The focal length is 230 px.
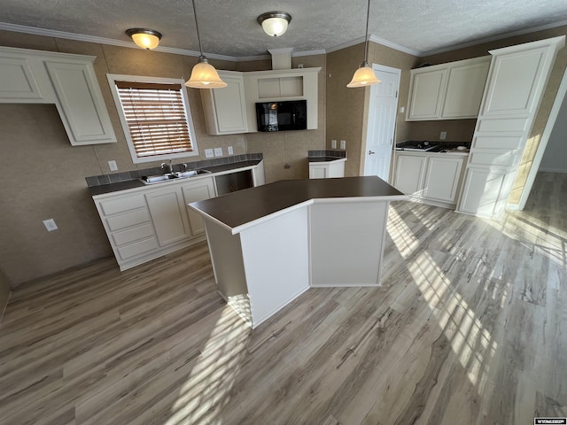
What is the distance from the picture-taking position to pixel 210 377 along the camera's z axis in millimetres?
1476

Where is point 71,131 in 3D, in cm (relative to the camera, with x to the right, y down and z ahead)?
(-213, -81, 231)

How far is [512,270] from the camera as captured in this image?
2260 mm

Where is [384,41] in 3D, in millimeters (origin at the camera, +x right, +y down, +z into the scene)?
(1394, -2355, 3166)

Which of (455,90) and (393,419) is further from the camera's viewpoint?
(455,90)

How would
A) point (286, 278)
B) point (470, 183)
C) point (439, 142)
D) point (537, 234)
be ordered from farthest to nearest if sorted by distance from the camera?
point (439, 142), point (470, 183), point (537, 234), point (286, 278)

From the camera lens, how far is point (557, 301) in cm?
187

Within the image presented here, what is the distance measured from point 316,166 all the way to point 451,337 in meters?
2.55

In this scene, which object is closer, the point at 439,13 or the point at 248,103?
the point at 439,13

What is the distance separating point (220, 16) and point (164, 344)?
2.90 metres

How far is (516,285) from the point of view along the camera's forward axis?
2064 mm

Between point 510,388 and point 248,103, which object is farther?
point 248,103

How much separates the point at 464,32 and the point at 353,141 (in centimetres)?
186

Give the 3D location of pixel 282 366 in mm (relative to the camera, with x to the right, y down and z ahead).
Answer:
(-9, 1009, 1513)

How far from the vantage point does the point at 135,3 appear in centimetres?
187

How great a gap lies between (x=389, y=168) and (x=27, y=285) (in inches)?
204

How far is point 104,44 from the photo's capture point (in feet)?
8.34

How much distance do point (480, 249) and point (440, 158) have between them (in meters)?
1.64

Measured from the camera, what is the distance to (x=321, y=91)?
3.57 m

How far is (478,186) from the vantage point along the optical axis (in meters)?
3.35

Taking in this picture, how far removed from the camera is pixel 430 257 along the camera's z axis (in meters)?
2.55

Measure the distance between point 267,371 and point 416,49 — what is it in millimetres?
4737

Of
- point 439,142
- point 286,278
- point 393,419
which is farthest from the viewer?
point 439,142
